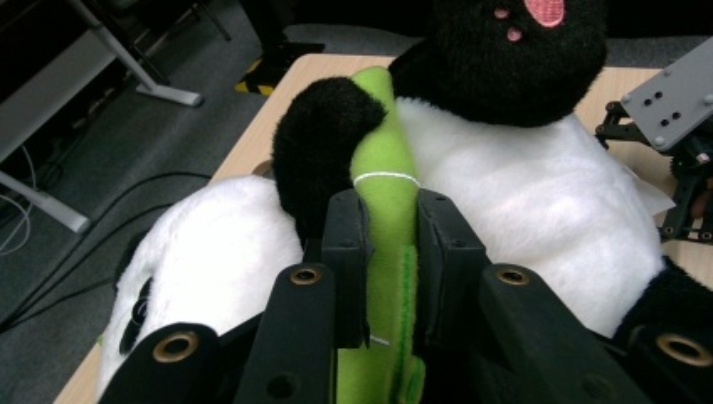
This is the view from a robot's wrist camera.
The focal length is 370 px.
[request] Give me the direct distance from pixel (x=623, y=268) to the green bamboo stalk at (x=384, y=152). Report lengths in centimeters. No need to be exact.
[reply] 9 centimeters.
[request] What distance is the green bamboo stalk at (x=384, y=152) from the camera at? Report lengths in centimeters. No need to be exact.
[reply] 12 centimeters.
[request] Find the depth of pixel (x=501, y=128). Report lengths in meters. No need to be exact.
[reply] 0.14 meters.
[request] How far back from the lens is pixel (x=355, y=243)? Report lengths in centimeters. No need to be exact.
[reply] 8 centimeters.
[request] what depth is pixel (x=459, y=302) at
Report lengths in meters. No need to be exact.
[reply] 0.08 meters.
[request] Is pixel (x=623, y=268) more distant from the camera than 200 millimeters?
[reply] No.
